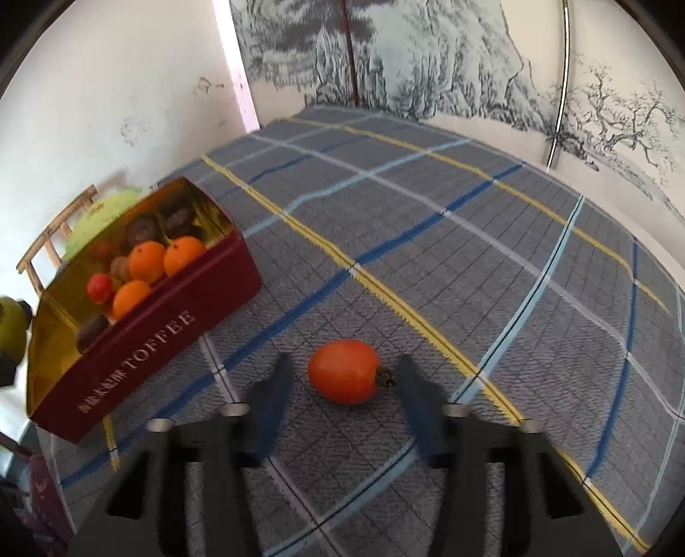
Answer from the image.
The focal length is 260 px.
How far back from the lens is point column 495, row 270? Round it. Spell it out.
Seven inches.
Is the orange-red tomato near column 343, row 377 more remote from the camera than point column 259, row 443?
Yes.
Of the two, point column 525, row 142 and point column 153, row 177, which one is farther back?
Point column 153, row 177.
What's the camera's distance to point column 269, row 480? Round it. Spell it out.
Four inches.
